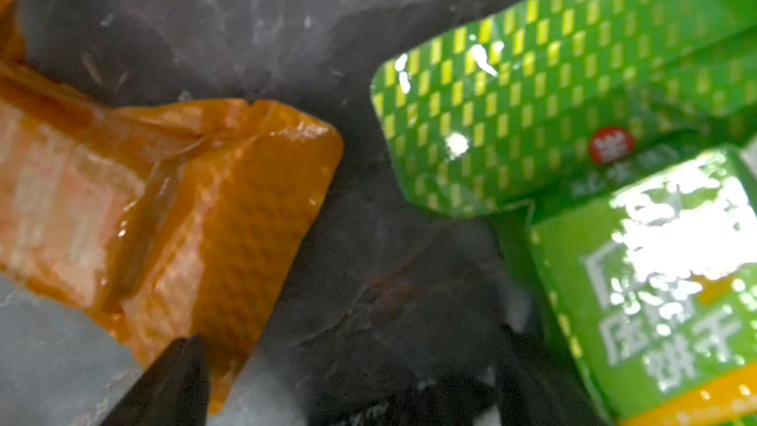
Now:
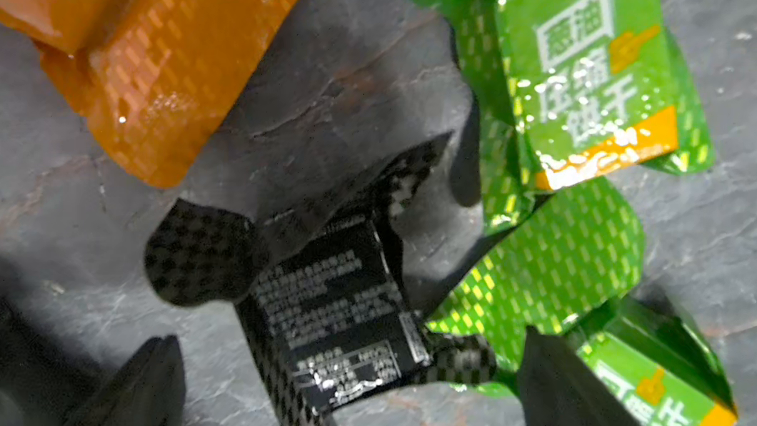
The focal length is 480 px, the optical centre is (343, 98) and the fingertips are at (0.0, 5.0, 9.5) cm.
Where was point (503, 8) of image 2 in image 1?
[537, 239]
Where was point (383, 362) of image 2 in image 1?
out of view
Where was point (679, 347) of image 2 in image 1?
out of view
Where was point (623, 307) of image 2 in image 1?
out of view
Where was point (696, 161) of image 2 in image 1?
out of view
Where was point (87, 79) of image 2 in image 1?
[122, 319]
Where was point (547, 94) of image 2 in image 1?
[613, 333]
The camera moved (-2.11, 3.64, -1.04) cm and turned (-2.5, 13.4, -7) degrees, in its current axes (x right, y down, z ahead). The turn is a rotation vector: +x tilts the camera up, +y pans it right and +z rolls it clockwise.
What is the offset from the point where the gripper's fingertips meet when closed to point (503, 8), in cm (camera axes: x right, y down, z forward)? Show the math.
In image 1: (537, 239)
Lens distortion: small
With the camera's turn undone = (537, 239) rotated by (2.5, -13.4, 7) degrees = (399, 223)
Shift in y = 223 - 8 = 215 px
Pixels from centre = 223 - 98 = 125 px
Depth = (focal length * move down - pixels from centre * move ahead) / shift = (480 * 3.64 - 125 * (-1.04)) / 215 = (1747.2 - (-130)) / 215 = 1877.2 / 215 = 8.7 cm
Right of the camera = (x - centre x) * depth / focal length = (503 - 343) * 8.7 / 480 = 2.9 cm
Down from the camera = (y - centre y) * depth / focal length = (8 - 98) * 8.7 / 480 = -1.6 cm
Offset = (right, down, depth) - fingertips = (2.9, -1.6, 8.7) - (0.0, 5.0, 9.5) = (2.9, -6.6, -0.8) cm
Between the fingers? no
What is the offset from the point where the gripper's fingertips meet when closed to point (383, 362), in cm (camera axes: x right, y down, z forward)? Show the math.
In image 1: out of view, so can't triangulate
Depth: about 10.5 cm
Right of the camera: about 0.9 cm
Down from the camera: about 5.4 cm
Offset = (right, down, depth) - fingertips = (0.9, 5.4, 10.5) - (0.0, 5.0, 9.5) = (0.9, 0.4, 1.0) cm
Between the fingers? maybe
